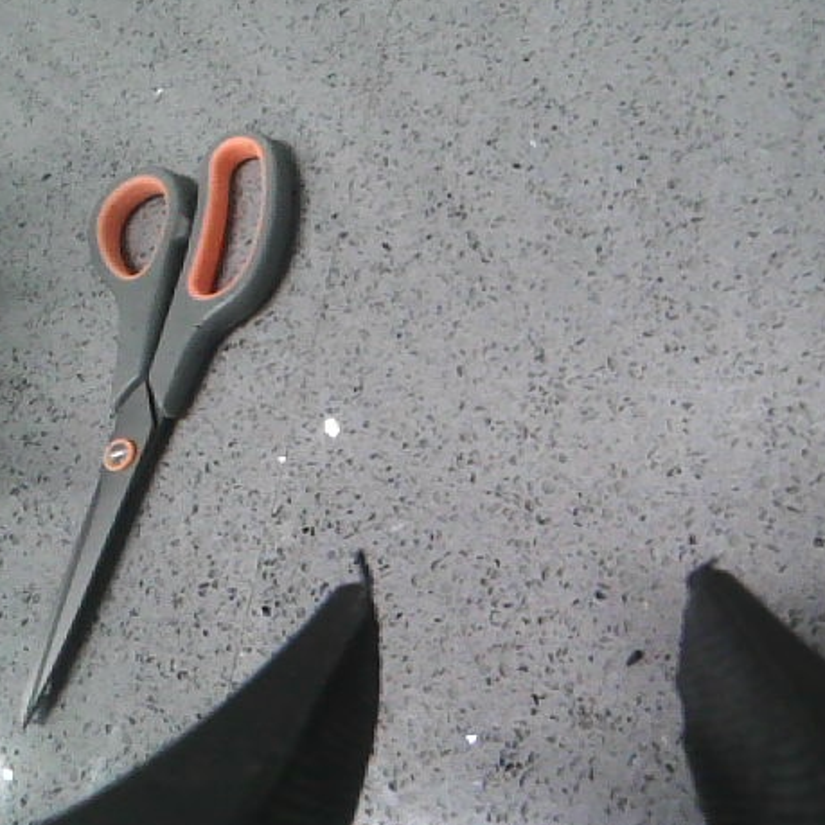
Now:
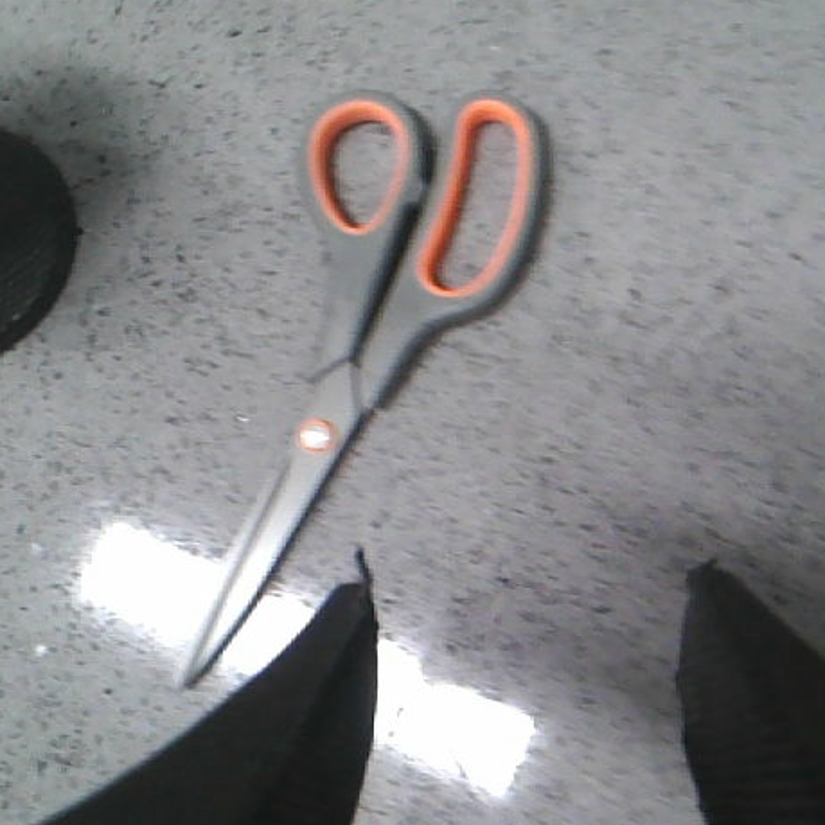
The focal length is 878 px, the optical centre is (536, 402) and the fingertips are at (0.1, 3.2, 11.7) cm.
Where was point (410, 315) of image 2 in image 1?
[187, 324]
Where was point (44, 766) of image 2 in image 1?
out of view
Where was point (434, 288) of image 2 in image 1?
[203, 296]
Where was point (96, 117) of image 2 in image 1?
out of view
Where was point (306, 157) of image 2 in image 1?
[96, 238]
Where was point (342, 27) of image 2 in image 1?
[125, 140]
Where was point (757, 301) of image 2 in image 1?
[489, 212]
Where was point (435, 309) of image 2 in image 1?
[206, 311]
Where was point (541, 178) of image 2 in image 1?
[292, 185]
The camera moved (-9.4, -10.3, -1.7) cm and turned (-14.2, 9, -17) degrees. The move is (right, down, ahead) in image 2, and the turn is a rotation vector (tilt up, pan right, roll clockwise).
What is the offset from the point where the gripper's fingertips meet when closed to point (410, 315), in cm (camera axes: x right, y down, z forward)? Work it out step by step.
Match in image 1: (187, 324)
Lens distortion: small
Corrected for the turn = (187, 324) rotated by (14.2, -9, 17) degrees = (64, -59)
Shift in y = -59 - 315 = -374 px
Pixels from centre = -59 - 402 = -461 px
Depth = (focal length · move down - pixels from centre · move ahead) / shift = (878 · (-10.3) - (-461) · (-1.7)) / (-374) = (-9043.4 - 783.7) / (-374) = -9827.1 / (-374) = 26.3 cm
Right of the camera = (x - centre x) · depth / focal length = (410 - 536) · 26.3 / 878 = -3.8 cm
Down from the camera = (y - centre y) · depth / focal length = (315 - 402) · 26.3 / 878 = -2.6 cm
Offset = (right, down, depth) - fingertips = (-3.8, -2.6, 26.3) - (0.1, 3.2, 11.7) = (-3.9, -5.8, 14.6) cm
Between the fingers? no
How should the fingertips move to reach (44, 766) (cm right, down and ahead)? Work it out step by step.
Match in image 1: out of view, so can't triangulate
Estimated depth ≈ 25.5 cm
Right of the camera = (x - centre x) · depth / focal length = (44 - 536) · 25.5 / 878 = -14.3 cm
Down from the camera = (y - centre y) · depth / focal length = (766 - 402) · 25.5 / 878 = 10.6 cm
Offset = (right, down, depth) - fingertips = (-14.3, 10.6, 25.5) - (0.1, 3.2, 11.7) = (-14.4, 7.4, 13.8) cm
Between the fingers? no
